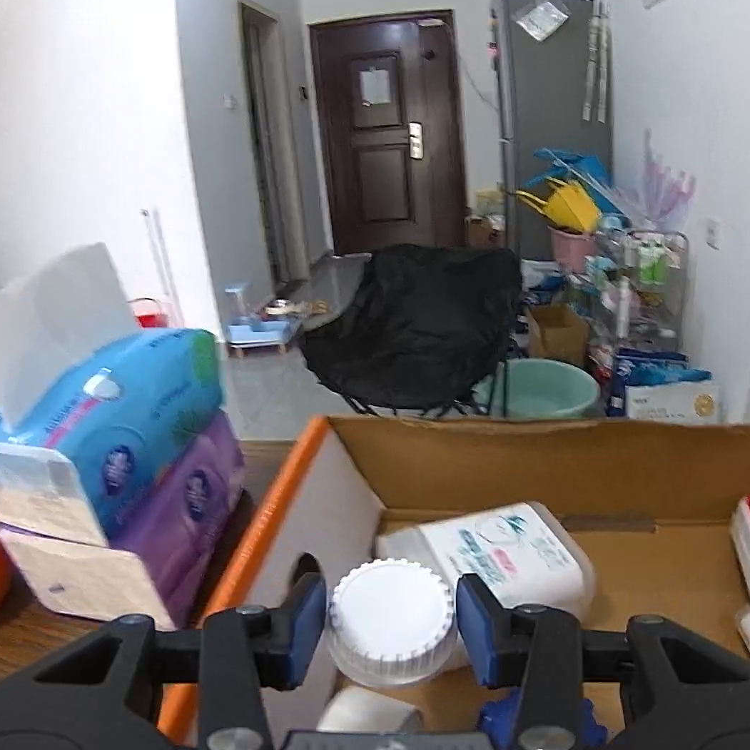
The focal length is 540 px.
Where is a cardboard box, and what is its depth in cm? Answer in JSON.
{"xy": [560, 335], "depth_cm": 193.9}
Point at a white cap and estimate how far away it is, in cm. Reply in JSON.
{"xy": [389, 611], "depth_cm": 14.4}
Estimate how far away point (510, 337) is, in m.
1.312
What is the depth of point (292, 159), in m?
3.377
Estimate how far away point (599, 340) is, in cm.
187.0
